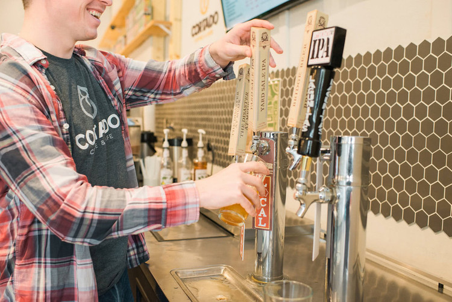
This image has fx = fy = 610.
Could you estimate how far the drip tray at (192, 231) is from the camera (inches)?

84.1 inches

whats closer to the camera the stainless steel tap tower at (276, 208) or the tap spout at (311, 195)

the tap spout

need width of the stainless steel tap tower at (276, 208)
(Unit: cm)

7.2 centimetres

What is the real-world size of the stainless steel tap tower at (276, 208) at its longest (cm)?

37.4 centimetres

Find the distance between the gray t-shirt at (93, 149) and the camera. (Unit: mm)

1582 millimetres

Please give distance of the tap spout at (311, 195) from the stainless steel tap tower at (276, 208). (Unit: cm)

23.0 centimetres

